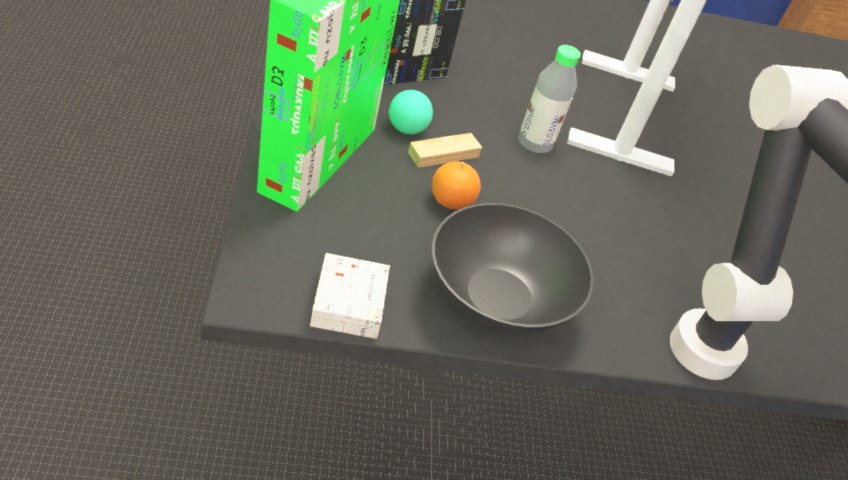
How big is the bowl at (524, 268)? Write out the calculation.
Real span ≈ 18.0 cm
Endpoints: (435, 268), (591, 268)
Span in the image = 591 − 435 = 156 px
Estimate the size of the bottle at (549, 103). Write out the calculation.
Real span ≈ 15.7 cm
Endpoints: (532, 150), (571, 47)
Span in the image = √((571 − 532)² + (150 − 47)²) = 110 px
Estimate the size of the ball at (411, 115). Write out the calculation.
Real span ≈ 5.8 cm
Endpoints: (411, 90), (411, 133)
Span in the image = 133 − 90 = 43 px
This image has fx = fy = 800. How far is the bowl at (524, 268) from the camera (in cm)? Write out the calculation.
Distance = focal length × real span / span in the image = 800 × 18.0 / 156 = 92.3 cm
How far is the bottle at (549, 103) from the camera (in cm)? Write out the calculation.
Distance = focal length × real span / span in the image = 800 × 15.7 / 110 = 114.2 cm
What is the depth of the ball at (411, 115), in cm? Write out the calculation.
Distance = focal length × real span / span in the image = 800 × 5.8 / 43 = 107.9 cm
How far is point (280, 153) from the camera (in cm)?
92.1
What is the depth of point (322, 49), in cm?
82.2
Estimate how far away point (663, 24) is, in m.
1.512
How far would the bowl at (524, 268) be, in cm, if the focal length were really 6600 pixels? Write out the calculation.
Distance = focal length × real span / span in the image = 6600 × 18.0 / 156 = 761.5 cm
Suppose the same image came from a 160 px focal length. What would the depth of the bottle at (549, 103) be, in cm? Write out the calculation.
Distance = focal length × real span / span in the image = 160 × 15.7 / 110 = 22.8 cm
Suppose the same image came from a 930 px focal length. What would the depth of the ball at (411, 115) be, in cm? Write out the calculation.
Distance = focal length × real span / span in the image = 930 × 5.8 / 43 = 125.4 cm
